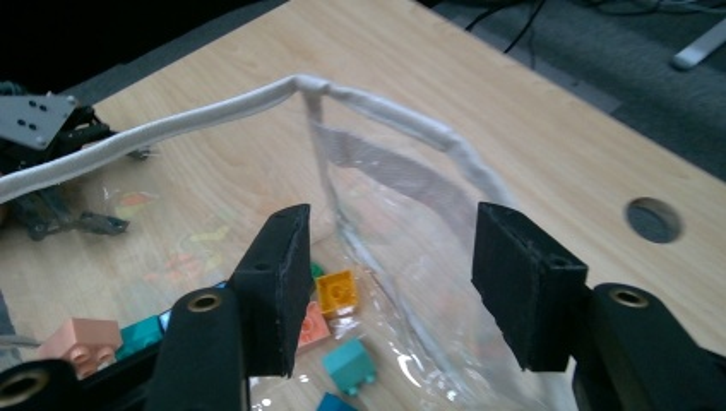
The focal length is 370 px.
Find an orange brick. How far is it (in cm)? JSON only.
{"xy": [338, 291], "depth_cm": 31.7}
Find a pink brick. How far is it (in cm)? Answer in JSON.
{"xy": [81, 339], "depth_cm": 22.6}
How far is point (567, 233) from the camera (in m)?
0.348
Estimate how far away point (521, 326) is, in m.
0.078
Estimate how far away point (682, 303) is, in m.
0.310
